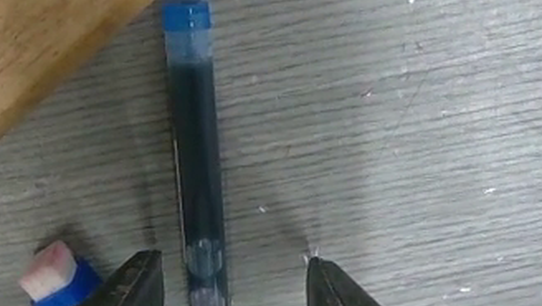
(1) How far off is the blue pen near (187, 19) from whoever took this picture? Answer in millimeters. No need to be exact. Leave out the unit.
Solution: 127
(2) How much lateral travel brings the tool tip in line with the blue pen near (187, 19)? Answer in millimeters. No need to be exact. Leave out the unit. Positive means right.
Solution: -8
